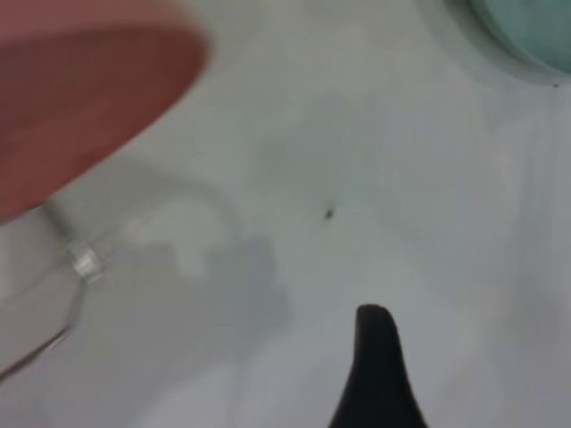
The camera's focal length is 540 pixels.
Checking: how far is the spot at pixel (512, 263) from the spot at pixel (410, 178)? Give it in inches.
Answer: 3.8 inches
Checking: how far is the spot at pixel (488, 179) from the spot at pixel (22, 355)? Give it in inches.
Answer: 11.1 inches
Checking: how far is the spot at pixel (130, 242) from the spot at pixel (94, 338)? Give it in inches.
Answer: 1.9 inches
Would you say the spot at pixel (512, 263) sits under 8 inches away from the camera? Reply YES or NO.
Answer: NO
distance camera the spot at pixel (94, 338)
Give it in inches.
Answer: 10.1 inches
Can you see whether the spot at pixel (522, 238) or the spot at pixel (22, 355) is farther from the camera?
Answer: the spot at pixel (522, 238)
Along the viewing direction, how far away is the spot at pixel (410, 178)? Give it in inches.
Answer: 12.9 inches
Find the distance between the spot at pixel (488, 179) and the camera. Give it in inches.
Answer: 13.9 inches
